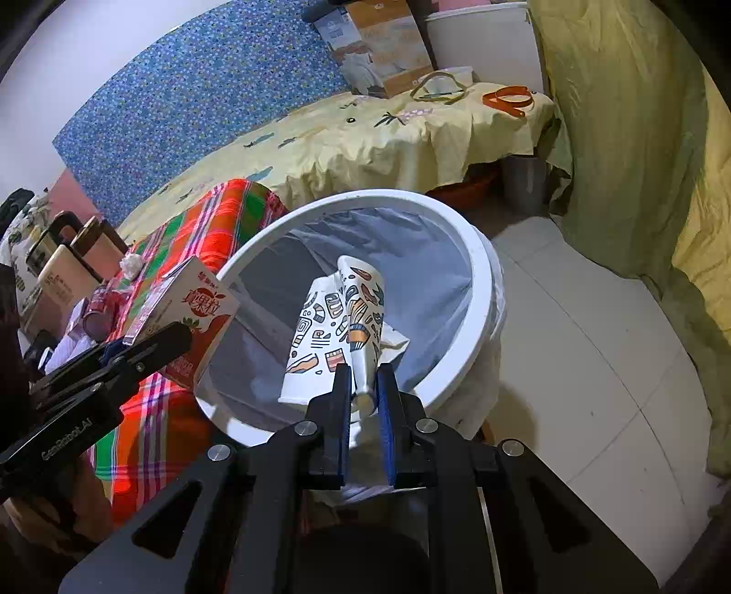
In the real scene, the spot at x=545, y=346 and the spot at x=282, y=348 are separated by 63.4 centimetres, point to point.
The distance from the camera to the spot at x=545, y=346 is 59.0 centimetres.
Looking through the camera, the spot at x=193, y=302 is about 14.9 centimetres away.
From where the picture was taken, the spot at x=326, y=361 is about 14.5 centimetres away.
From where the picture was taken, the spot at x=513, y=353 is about 61.2 centimetres away.
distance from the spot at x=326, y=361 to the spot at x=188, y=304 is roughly 9.0 centimetres
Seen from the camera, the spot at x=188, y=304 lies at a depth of 14.7 centimetres.
